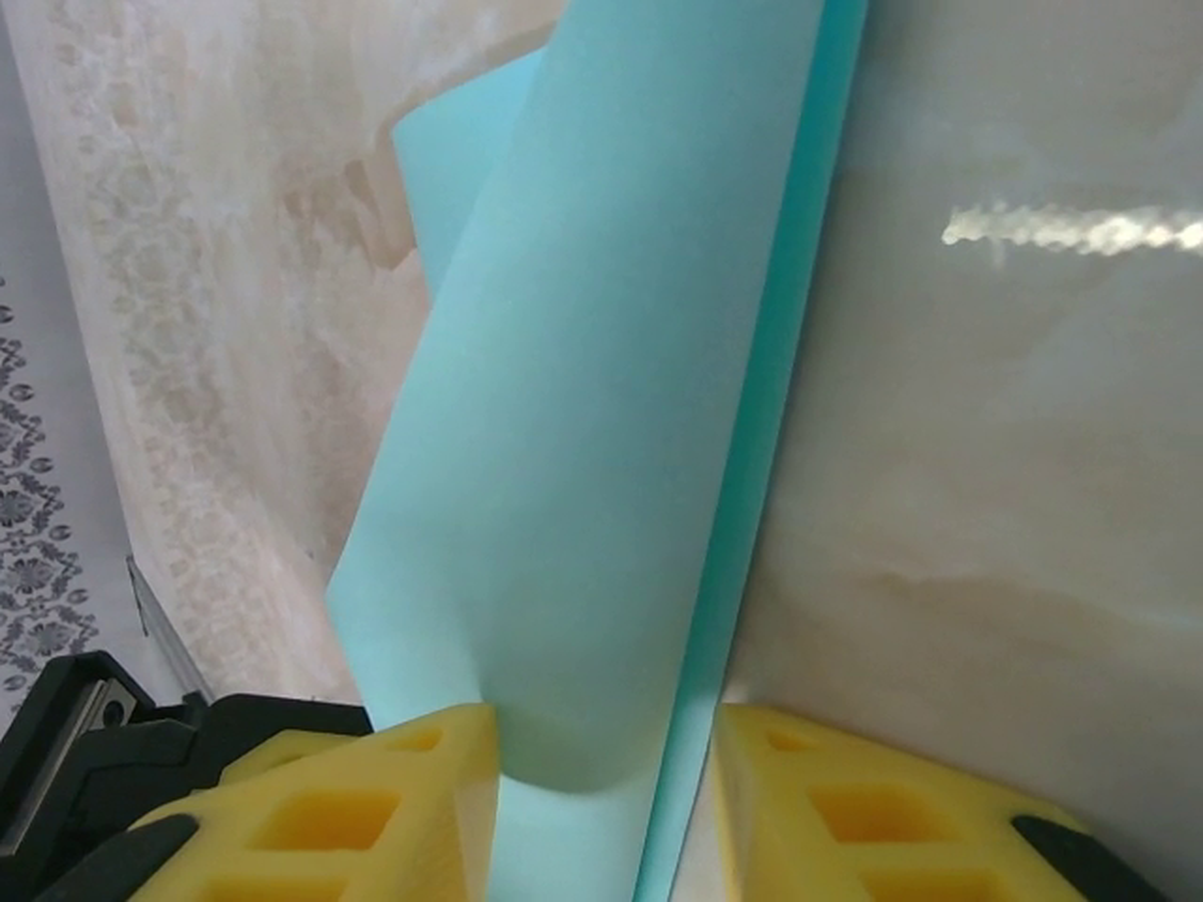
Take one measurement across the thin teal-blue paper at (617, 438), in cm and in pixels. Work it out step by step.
Real size ~ 4.2 cm
Edge pixels: (403, 391), (768, 471)
Size in the image = sqrt((768 - 403)**2 + (471 - 391)**2) = 374 px
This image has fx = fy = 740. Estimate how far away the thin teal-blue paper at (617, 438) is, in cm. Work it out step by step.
Depth = focal length * real size / size in the image = 740 * 4.2 / 374 = 8.3 cm
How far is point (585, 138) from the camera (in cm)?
7.0
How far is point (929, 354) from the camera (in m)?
0.065
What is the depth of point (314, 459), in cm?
19.4
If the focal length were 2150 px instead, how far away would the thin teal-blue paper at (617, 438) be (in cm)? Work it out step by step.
Depth = focal length * real size / size in the image = 2150 * 4.2 / 374 = 24.1 cm
